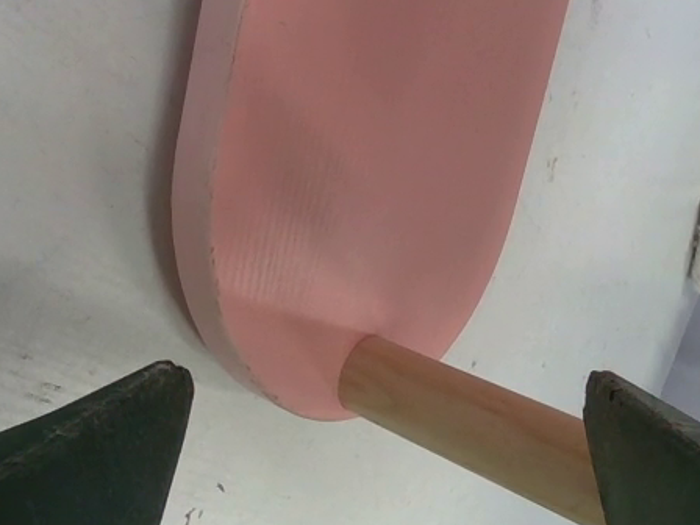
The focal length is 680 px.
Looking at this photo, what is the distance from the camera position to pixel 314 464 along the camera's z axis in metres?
0.296

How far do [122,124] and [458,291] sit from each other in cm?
16.2

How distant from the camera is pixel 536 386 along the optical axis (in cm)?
48.4

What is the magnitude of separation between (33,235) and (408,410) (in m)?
0.124

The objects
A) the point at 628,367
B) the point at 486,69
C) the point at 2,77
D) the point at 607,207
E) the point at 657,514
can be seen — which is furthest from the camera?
the point at 628,367

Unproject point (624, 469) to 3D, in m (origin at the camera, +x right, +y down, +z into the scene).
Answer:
(0.049, 0.037, 0.115)

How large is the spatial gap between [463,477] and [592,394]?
1.009ft

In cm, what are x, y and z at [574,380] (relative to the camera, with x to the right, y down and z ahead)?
(18.9, 9.9, 55.1)

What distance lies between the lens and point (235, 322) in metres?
0.199

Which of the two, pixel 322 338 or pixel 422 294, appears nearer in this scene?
pixel 322 338

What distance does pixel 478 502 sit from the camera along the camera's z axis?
456 mm

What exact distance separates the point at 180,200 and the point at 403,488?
0.782 ft

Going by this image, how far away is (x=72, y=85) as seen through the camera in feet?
0.576

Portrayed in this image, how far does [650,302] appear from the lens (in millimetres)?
685

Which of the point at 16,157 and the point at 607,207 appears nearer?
the point at 16,157

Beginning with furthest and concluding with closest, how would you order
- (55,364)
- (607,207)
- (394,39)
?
(607,207)
(394,39)
(55,364)

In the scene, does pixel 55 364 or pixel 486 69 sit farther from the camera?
pixel 486 69

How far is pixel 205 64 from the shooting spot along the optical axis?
18.2 cm

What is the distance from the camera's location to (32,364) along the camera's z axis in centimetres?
18.5

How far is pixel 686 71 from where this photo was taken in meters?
0.567

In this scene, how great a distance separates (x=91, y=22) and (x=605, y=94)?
1.175ft

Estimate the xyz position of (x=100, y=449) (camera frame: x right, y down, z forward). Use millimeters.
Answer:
(-39, 30, 109)

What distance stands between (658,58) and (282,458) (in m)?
0.423
